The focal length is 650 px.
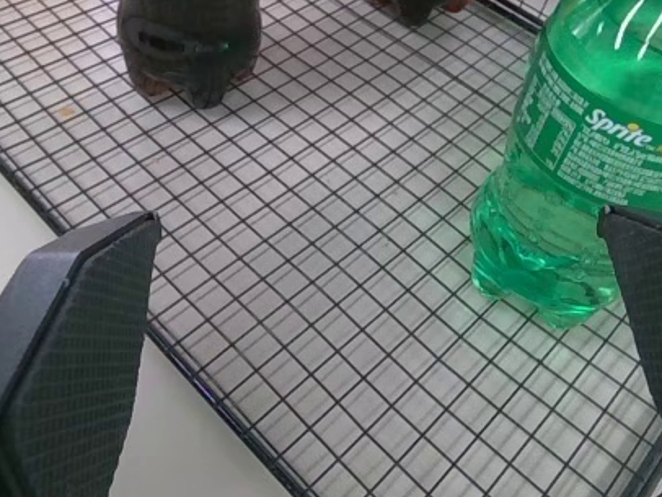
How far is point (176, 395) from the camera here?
208 mm

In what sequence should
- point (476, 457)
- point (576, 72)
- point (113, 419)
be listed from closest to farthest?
1. point (113, 419)
2. point (576, 72)
3. point (476, 457)

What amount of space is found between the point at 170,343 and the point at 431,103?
17.4 cm

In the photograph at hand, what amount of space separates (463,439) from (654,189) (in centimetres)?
9.7

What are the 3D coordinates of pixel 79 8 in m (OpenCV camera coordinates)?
(-0.130, -0.123, 0.319)

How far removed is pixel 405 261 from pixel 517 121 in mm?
78

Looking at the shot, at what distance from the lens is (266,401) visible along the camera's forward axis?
212 millimetres

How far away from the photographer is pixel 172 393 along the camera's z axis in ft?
0.681

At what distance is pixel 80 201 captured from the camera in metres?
0.247

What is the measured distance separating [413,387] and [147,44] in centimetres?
17.3

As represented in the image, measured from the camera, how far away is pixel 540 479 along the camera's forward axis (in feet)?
0.685

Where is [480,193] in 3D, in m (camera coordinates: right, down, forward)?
(0.055, -0.021, 0.236)

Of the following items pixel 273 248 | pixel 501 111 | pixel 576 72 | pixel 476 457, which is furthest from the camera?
pixel 501 111

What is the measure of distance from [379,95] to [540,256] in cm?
13.2

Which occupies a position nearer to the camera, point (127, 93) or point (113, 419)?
point (113, 419)

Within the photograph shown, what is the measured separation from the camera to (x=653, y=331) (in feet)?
0.295

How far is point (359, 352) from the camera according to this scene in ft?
0.744

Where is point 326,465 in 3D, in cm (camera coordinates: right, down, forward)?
(-0.1, 6.6, 20.3)

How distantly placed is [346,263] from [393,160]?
0.062m

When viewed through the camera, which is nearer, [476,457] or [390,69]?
[476,457]

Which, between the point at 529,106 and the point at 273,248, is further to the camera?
the point at 273,248

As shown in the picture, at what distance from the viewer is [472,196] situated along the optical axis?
0.279m

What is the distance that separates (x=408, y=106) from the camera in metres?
0.309
